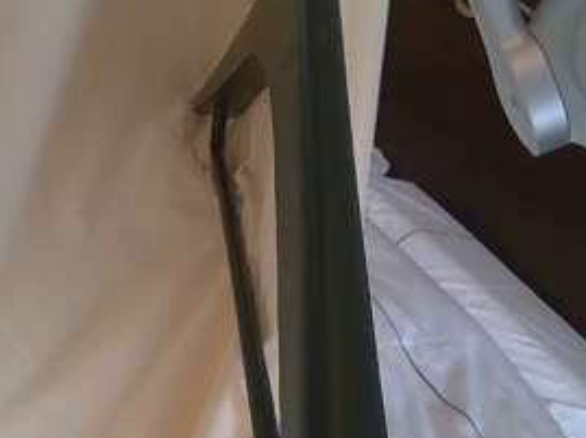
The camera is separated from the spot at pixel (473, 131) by 1.778 meters.
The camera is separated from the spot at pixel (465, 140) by 1.788 meters.
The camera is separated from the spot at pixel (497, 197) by 1.743 meters.
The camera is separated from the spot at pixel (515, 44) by 0.374 meters.
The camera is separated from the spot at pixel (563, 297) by 1.649 meters.
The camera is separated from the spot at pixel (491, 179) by 1.749 meters.
